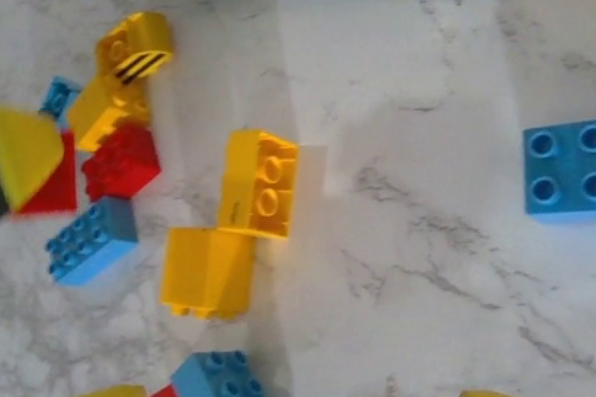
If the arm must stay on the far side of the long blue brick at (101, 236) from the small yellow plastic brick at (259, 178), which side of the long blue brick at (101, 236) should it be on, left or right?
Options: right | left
left
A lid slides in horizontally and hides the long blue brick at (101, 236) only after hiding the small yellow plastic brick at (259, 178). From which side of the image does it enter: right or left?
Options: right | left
right
